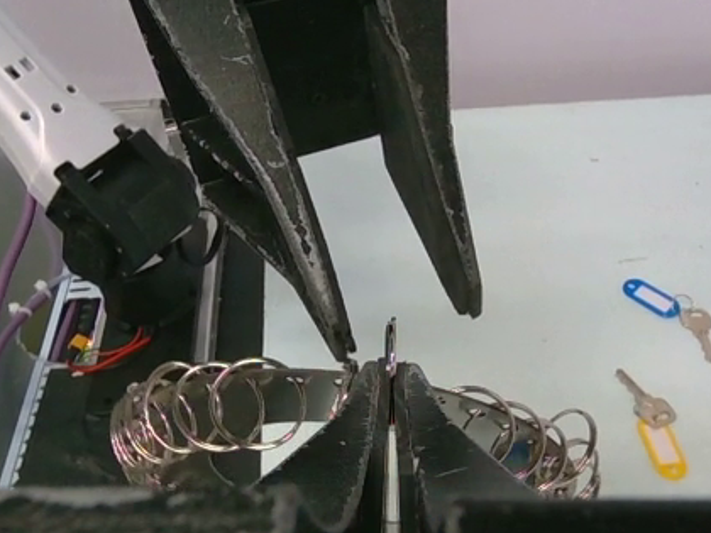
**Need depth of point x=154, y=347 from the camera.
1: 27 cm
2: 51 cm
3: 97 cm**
2

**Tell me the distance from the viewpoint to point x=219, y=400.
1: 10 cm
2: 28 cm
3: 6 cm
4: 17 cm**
4

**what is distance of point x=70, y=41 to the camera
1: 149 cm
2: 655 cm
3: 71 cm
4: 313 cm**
3

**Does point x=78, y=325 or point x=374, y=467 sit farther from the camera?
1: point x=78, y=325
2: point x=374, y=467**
1

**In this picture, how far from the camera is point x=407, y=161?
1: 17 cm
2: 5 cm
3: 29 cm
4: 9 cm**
1

